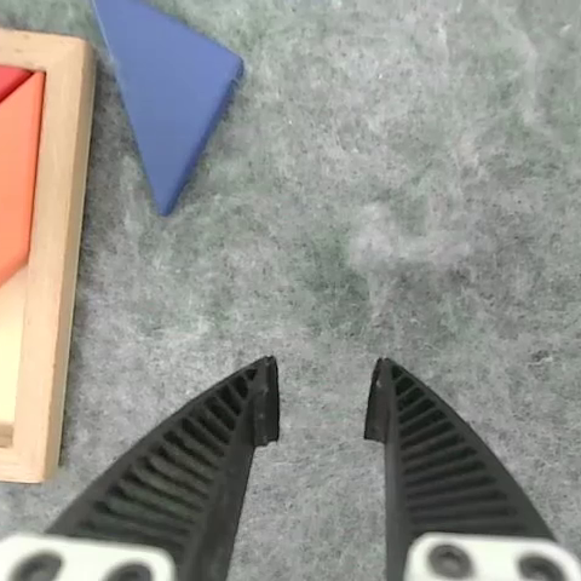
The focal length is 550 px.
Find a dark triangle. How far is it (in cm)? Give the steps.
Pixel: (166, 84)
Edge pixels: (125, 109), (242, 70)
Apparent span = √((242 - 125)² + (109 - 70)²) = 123 px
Real span ≈ 3.4 cm
Distance from the camera = focal length × real span / apparent span = 550 × 3.4 / 123 = 15.2 cm
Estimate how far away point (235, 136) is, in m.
0.157
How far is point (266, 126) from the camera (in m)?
0.157
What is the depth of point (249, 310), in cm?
15.9
